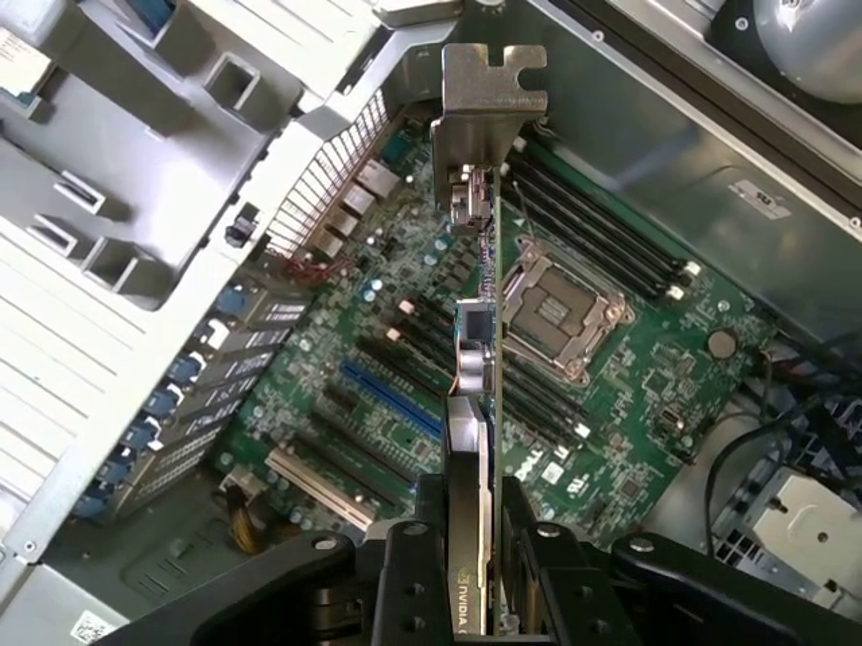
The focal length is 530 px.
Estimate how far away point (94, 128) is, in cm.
38.6
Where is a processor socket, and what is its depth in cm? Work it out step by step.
Location: (560, 312)
Edge pixels: (535, 360), (583, 272)
Apparent size = √((583 − 535)² + (360 − 272)²) = 100 px
Actual size ≈ 7.1 cm
Depth = focal length × actual size ÷ apparent size = 530 × 7.1 ÷ 100 = 37.6 cm
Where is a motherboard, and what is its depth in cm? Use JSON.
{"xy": [633, 342], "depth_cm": 37.7}
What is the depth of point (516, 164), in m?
0.368
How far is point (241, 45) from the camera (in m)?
0.387
